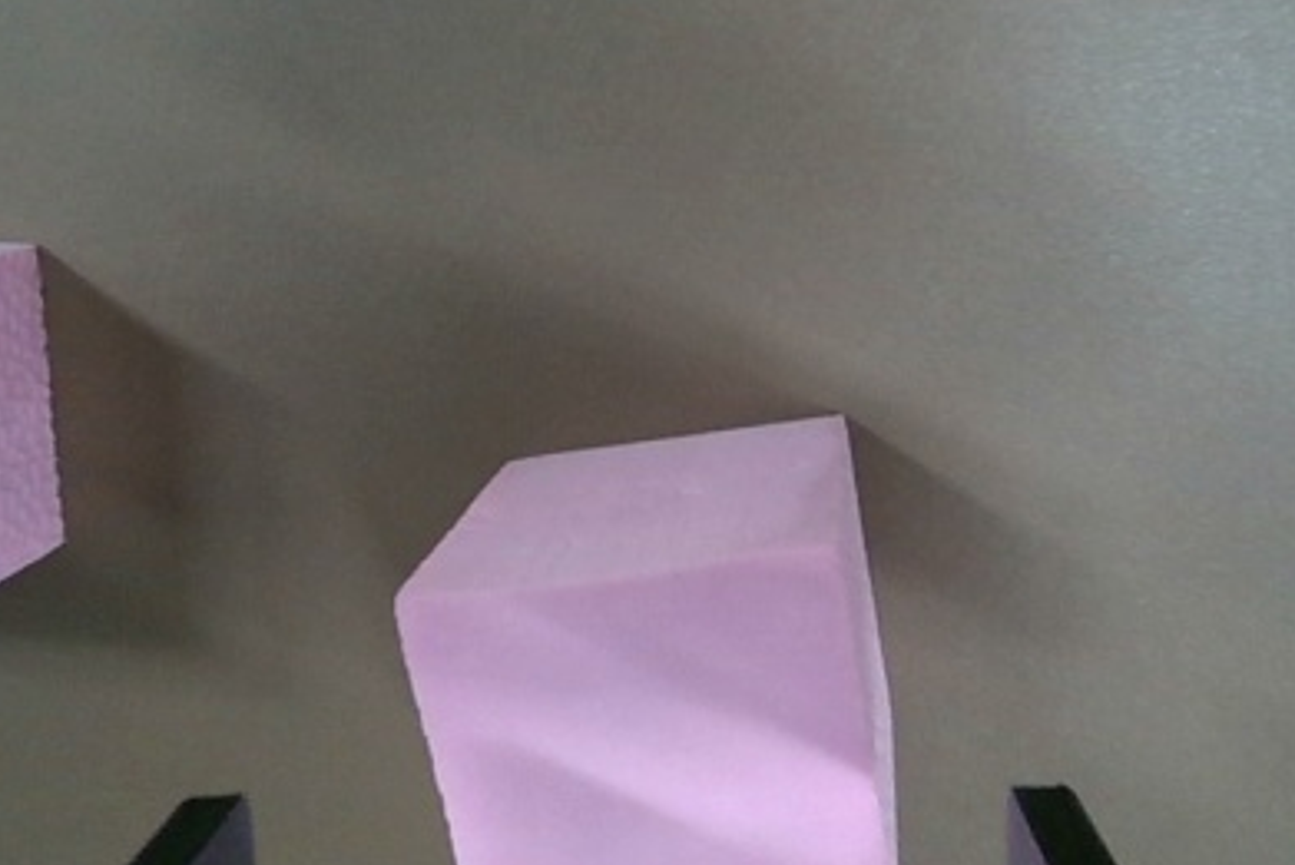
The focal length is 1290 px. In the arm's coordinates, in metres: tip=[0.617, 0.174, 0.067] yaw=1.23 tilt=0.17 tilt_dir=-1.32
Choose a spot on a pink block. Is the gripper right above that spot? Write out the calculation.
Pink block: at (660, 694)
Going straight down, the gripper lands at: (645, 781)
Gap right in the image ≈ 0.002 m
Gap up in the image ≈ 0.012 m
Image right, in the arm's axes = (cos(yaw), sin(yaw)) = (cos(1.23), sin(1.23)) = (0.334, 0.942)
Image up, in the arm's axes = (-sin(yaw), cos(yaw)) = (-0.942, 0.334)
Move = gap right * image right + gap up * image up = 0.002 * (0.334, 0.942) + 0.012 * (-0.942, 0.334) = (-0.011, 0.006) m
New position = tip + move = (0.617, 0.174) + (-0.011, 0.006) = (0.606, 0.180) m
Distance to move = sqrt((-0.011)^2 + 0.006^2) = 0.013 m
Lined up (within 0.02 m)? 0.013 < 0.02, so yes
